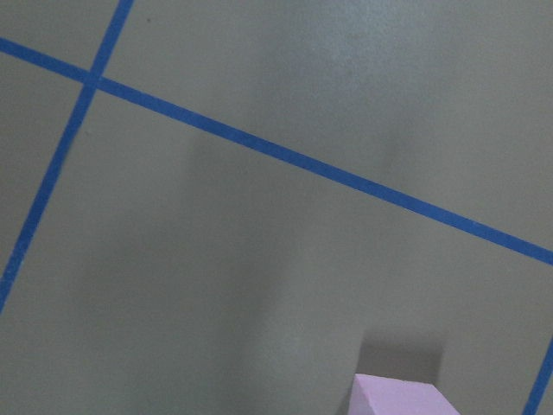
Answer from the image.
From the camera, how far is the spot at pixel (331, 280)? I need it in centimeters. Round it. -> approx. 30 cm
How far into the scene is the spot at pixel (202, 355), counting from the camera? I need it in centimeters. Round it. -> approx. 30 cm
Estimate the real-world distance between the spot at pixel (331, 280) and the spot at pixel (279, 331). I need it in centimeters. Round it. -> approx. 5 cm
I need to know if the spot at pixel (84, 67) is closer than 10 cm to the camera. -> no
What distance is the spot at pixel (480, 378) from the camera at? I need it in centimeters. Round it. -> approx. 30 cm
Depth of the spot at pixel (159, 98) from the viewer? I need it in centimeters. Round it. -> approx. 29 cm
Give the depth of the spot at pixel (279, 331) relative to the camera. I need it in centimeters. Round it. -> approx. 30 cm
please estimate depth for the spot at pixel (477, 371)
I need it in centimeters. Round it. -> approx. 30 cm
